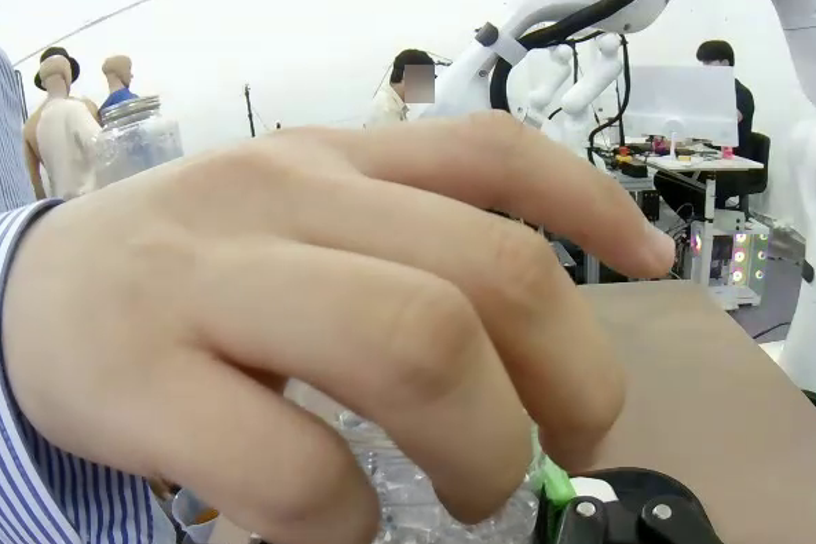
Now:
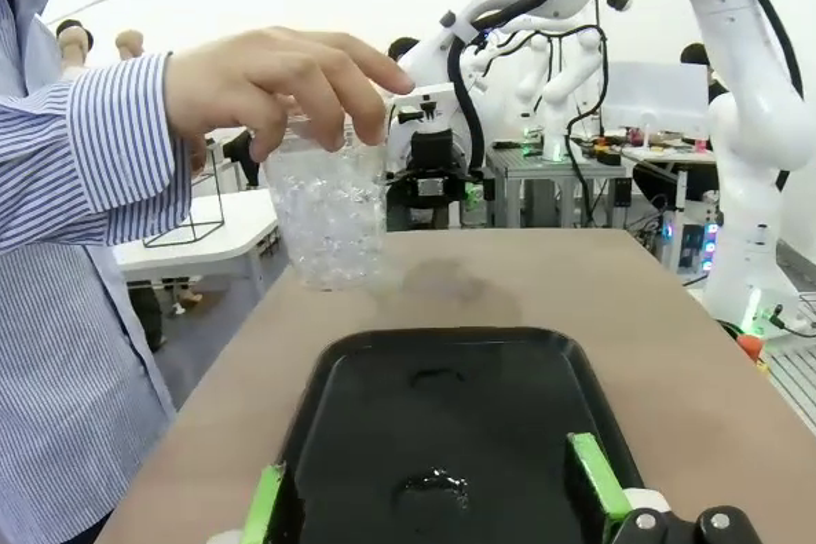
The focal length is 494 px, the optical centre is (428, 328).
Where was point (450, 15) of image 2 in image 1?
[491, 30]
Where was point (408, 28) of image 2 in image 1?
[411, 38]
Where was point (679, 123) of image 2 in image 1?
[706, 129]
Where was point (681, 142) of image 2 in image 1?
[705, 147]
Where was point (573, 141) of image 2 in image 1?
[594, 152]
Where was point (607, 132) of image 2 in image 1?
[628, 140]
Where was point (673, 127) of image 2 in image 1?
[701, 134]
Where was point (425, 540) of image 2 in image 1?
out of view
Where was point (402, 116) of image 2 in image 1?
hidden
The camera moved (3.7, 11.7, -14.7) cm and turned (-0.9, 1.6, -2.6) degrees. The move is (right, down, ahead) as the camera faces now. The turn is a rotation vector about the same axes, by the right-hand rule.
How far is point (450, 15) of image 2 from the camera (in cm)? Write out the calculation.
Same point in image 1: (491, 30)
Lens distortion: too large to triangulate
Depth by eye: about 62.4 cm
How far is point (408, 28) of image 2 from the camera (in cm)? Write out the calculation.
Same point in image 1: (411, 38)
Lens distortion: too large to triangulate
Depth by eye: about 315.3 cm
